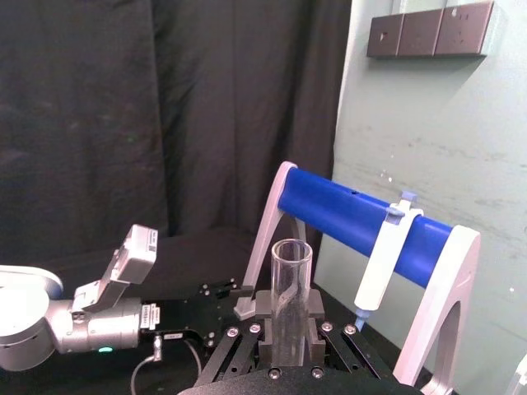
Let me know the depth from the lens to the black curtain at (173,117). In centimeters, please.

That's 75 centimeters.

